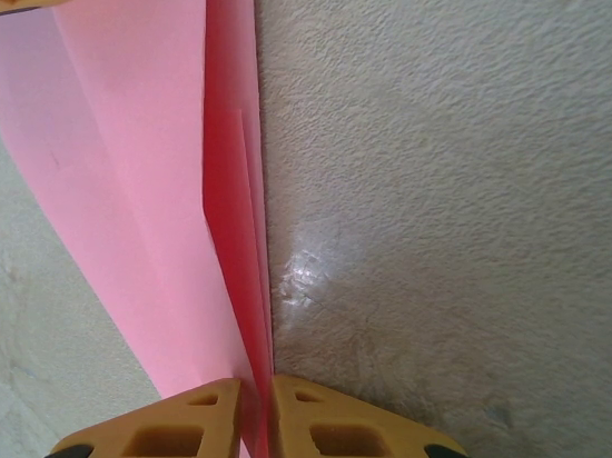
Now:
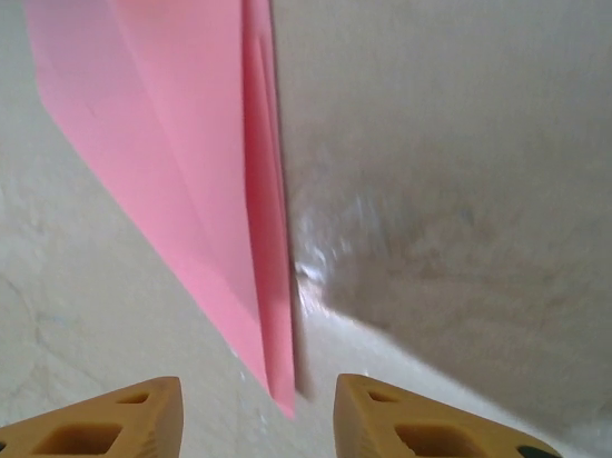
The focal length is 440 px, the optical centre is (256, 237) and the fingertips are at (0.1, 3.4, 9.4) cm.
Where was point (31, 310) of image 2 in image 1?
[6, 355]
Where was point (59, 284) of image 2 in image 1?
[31, 338]
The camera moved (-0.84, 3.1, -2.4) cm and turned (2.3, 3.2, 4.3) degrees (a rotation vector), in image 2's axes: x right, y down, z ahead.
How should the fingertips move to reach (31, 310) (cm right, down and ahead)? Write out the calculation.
Same point in image 1: (6, 355)
Lens distortion: small
Corrected for the turn = (6, 355) rotated by (-2.3, -3.2, -4.3) degrees = (-20, 399)
Parallax in y = 399 − 310 = 89 px
Pixels from centre = 399 − 237 = 162 px
Depth = (focal length × move down − pixels from centre × move ahead) / parallax = (440 × 3.1 − 162 × (-2.4)) / 89 = (1364 − (-388.8)) / 89 = 1752.8 / 89 = 19.7 cm
Right of the camera = (x − centre x) × depth / focal length = (31 − 256) × 19.7 / 440 = -10.1 cm
Down from the camera = (y − centre y) × depth / focal length = (310 − 237) × 19.7 / 440 = 3.3 cm
Offset = (right, down, depth) − fingertips = (-10.1, 3.3, 19.7) − (0.1, 3.4, 9.4) = (-10.2, -0.1, 10.3) cm
Would closing now pinch that exact spot? no
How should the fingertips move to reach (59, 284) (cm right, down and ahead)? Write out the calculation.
Same point in image 1: (31, 338)
Lens distortion: small
Corrected for the turn = (31, 338) rotated by (-2.3, -3.2, -4.3) degrees = (6, 379)
Parallax in y = 379 − 284 = 95 px
Pixels from centre = 379 − 237 = 142 px
Depth = (focal length × move down − pixels from centre × move ahead) / parallax = (440 × 3.1 − 142 × (-2.4)) / 95 = (1364 − (-340.8)) / 95 = 1704.8 / 95 = 17.9 cm
Right of the camera = (x − centre x) × depth / focal length = (59 − 256) × 17.9 / 440 = -8.0 cm
Down from the camera = (y − centre y) × depth / focal length = (284 − 237) × 17.9 / 440 = 1.9 cm
Offset = (right, down, depth) − fingertips = (-8.0, 1.9, 17.9) − (0.1, 3.4, 9.4) = (-8.1, -1.5, 8.5) cm
Would closing now pinch that exact spot? no
